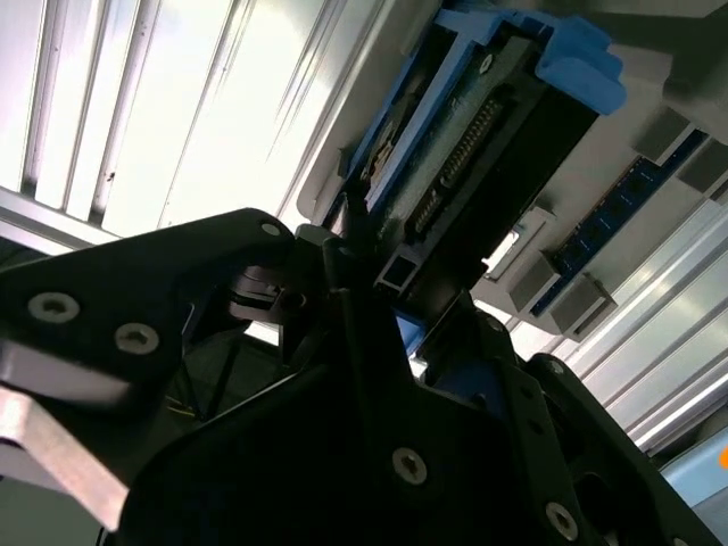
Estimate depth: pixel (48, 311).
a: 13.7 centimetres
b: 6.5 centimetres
b
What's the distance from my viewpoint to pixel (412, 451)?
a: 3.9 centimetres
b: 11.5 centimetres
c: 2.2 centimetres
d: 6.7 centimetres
d
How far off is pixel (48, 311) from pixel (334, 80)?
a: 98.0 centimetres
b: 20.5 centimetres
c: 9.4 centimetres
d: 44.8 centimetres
b
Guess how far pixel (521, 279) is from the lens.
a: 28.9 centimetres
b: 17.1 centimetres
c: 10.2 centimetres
a
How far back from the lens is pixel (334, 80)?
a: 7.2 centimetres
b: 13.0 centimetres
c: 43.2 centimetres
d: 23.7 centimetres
d
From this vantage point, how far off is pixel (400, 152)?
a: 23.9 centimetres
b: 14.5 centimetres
b
